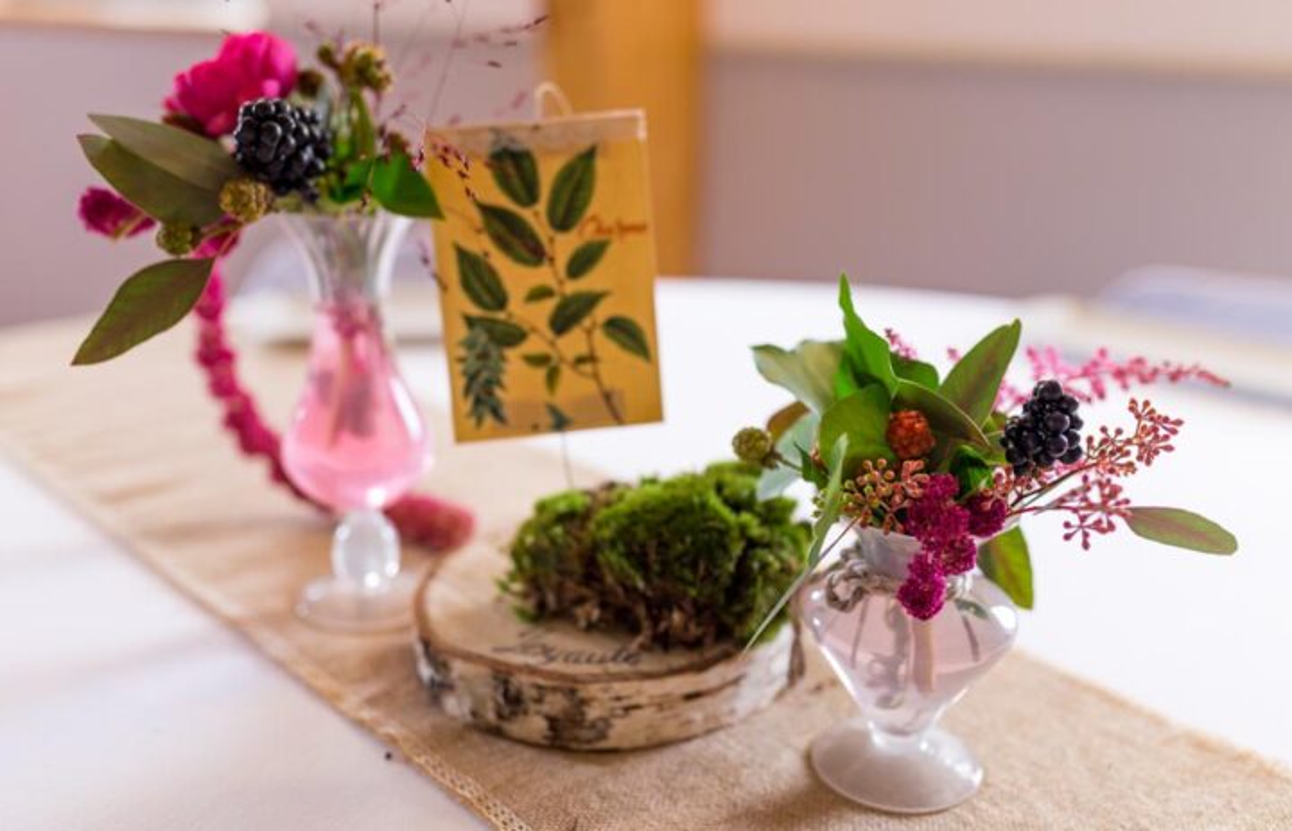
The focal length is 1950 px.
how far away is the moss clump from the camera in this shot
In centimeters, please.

64.4 centimetres

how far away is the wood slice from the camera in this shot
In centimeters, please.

63.7 centimetres

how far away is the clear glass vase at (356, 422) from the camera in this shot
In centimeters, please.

72.8 centimetres

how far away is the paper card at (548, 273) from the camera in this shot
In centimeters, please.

70.0 centimetres

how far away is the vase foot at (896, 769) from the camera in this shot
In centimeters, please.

61.6 centimetres

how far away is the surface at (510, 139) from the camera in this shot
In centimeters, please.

68.5 centimetres

